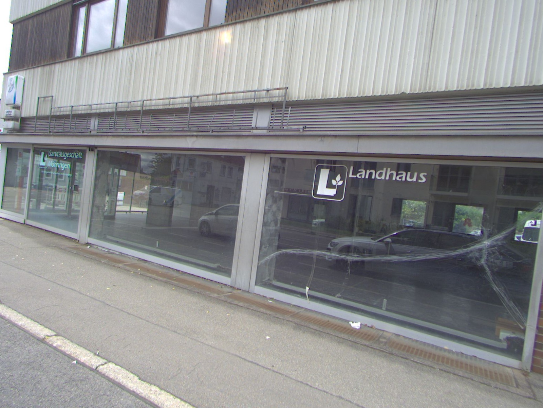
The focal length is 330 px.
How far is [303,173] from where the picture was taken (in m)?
17.9

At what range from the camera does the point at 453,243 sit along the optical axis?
1368cm

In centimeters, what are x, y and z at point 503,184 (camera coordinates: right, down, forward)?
(864, -68, 1300)

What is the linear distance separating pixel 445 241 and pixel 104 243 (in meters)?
12.5

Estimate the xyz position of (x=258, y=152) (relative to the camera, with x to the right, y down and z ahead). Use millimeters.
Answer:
(-235, -829, 5685)

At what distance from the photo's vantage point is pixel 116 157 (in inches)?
511

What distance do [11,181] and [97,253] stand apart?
18.4ft

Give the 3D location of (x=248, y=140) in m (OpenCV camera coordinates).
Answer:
(-0.38, -0.98, 5.35)

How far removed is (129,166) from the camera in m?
16.9

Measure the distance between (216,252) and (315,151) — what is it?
4.69 m

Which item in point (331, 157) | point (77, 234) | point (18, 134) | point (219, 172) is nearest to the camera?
point (331, 157)

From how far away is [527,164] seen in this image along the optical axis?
3.93 meters

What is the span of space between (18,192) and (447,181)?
1539 cm

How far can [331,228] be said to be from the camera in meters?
17.7

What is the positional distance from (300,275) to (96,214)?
5245 millimetres

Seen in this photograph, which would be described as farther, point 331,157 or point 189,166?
point 189,166

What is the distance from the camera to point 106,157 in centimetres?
826

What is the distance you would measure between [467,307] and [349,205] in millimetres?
4479

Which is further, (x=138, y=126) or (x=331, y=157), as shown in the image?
(x=138, y=126)

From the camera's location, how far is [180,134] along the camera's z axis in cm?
609

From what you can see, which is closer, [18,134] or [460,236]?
[18,134]

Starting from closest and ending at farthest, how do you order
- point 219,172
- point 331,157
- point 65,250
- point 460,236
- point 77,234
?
point 331,157 → point 65,250 → point 77,234 → point 219,172 → point 460,236

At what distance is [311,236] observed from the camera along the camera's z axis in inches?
703
